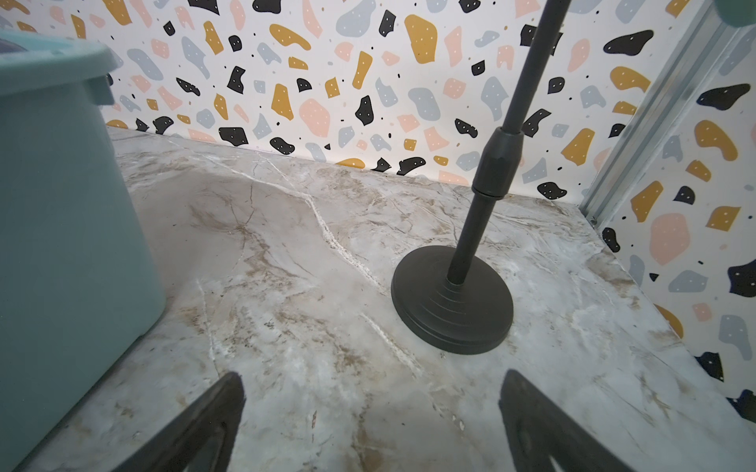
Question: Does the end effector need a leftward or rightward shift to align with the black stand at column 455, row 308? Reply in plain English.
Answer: That's right.

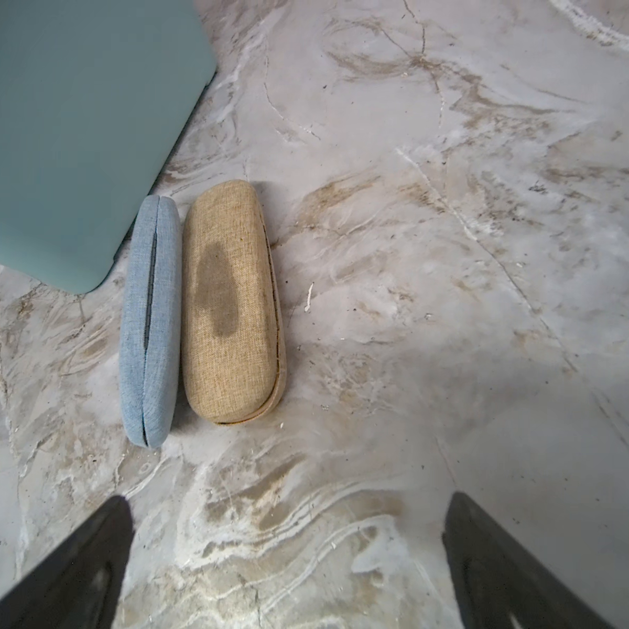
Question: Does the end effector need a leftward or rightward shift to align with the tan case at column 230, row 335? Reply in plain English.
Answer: That's left.

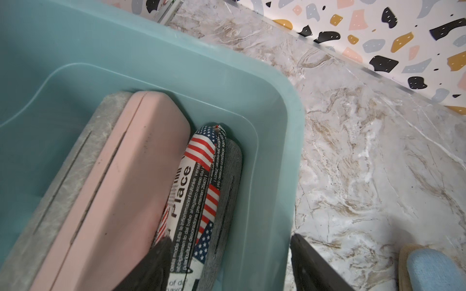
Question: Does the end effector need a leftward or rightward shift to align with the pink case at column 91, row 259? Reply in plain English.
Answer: That's left.

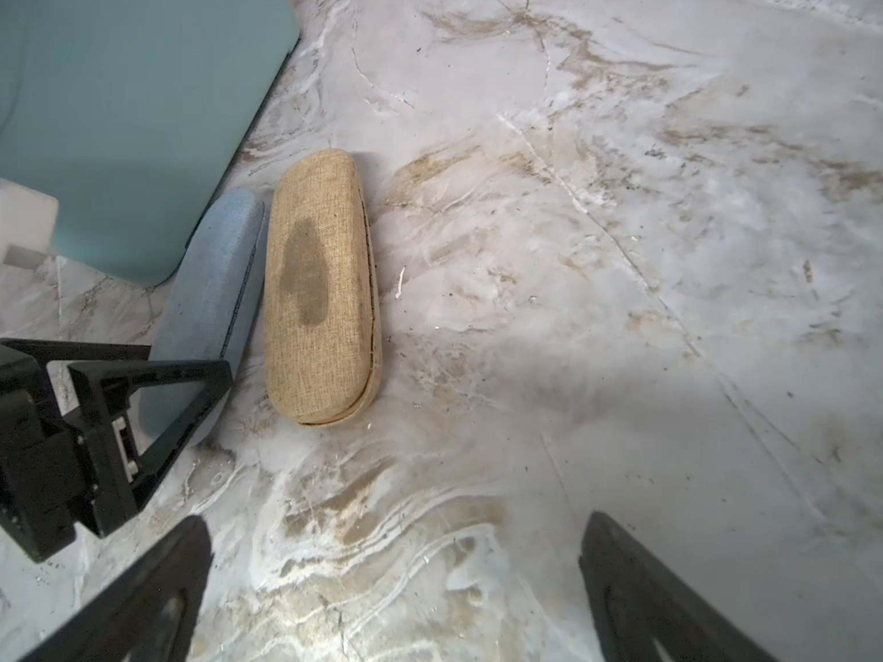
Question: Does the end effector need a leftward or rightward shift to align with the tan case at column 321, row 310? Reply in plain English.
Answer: That's left.

